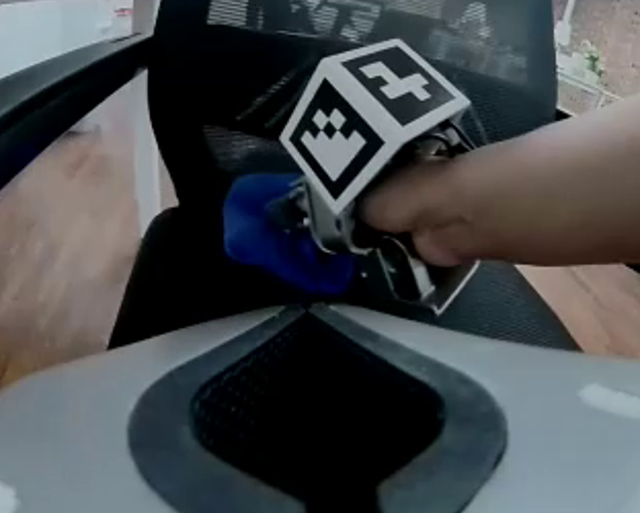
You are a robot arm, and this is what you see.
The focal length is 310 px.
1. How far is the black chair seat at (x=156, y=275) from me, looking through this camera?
It's about 29.6 centimetres away.
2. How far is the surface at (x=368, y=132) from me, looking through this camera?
It's about 14.2 centimetres away.
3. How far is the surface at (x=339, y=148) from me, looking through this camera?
It's about 15.8 centimetres away.
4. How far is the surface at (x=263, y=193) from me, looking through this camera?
It's about 29.6 centimetres away.
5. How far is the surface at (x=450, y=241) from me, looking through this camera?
It's about 16.9 centimetres away.
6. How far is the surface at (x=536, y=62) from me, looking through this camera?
It's about 30.5 centimetres away.
